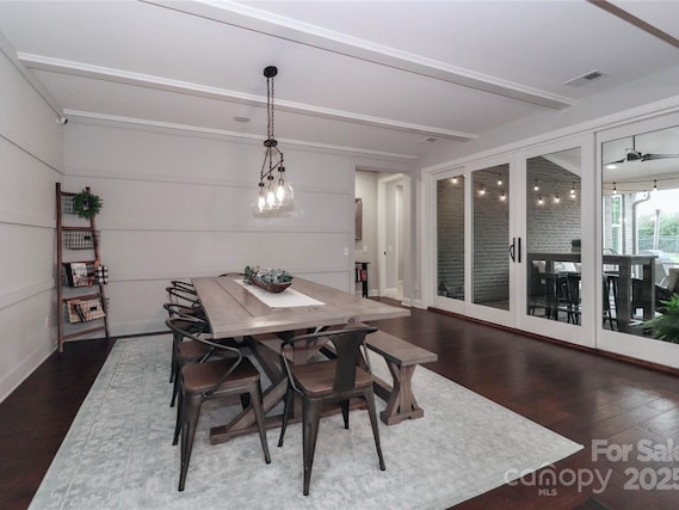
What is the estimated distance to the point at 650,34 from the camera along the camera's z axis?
9.14ft

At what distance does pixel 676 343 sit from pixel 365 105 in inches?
146

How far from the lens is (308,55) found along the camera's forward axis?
3.02 metres

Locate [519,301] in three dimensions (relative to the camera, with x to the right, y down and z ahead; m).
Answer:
(2.29, 0.59, 4.75)

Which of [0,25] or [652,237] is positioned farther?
[652,237]

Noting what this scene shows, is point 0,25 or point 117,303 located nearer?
point 0,25

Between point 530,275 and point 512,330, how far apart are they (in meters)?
0.74

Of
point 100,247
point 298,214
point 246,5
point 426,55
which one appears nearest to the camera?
point 246,5

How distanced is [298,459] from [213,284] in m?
2.05

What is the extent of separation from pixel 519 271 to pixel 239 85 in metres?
3.93

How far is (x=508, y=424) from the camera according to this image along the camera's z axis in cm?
237

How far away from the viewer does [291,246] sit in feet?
18.4

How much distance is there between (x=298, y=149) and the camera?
5.61 m

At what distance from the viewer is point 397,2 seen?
7.80ft

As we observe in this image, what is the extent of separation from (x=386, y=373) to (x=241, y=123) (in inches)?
136

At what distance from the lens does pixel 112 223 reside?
4.52 meters

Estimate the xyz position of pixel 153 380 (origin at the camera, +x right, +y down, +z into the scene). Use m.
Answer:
(-1.57, 1.05, 3.08)

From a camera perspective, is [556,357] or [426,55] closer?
[426,55]

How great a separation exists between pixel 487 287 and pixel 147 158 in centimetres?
489

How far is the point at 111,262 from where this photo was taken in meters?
4.53

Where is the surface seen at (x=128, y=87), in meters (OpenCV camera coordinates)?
(-2.07, -1.63, 3.58)

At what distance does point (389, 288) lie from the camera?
25.9 feet

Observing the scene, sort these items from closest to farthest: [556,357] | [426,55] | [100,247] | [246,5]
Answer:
[246,5] < [426,55] < [556,357] < [100,247]
